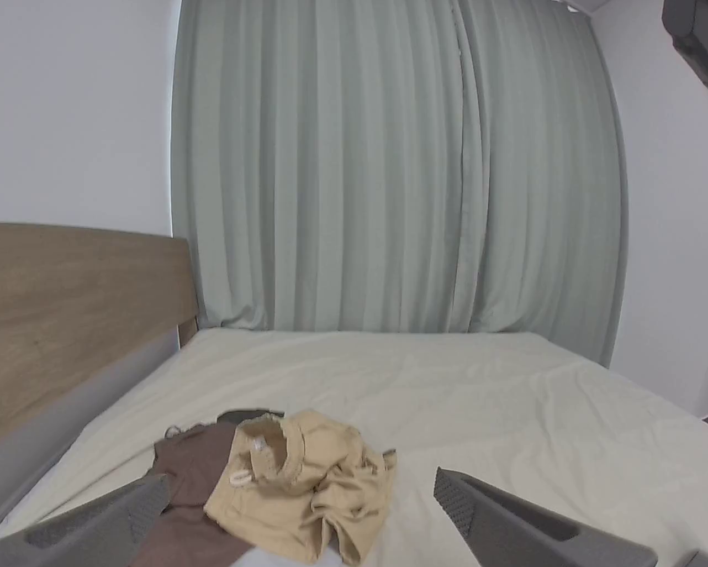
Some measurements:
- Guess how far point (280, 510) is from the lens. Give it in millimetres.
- Relative to the camera, point (280, 510) sits at a depth of 309mm.
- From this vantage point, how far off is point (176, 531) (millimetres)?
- Measured from the camera, point (176, 531) is 233mm away.
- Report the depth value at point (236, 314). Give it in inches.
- Measured from the camera, point (236, 314) is 53.7in away.
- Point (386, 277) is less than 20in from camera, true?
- No
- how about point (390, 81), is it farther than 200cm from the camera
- No
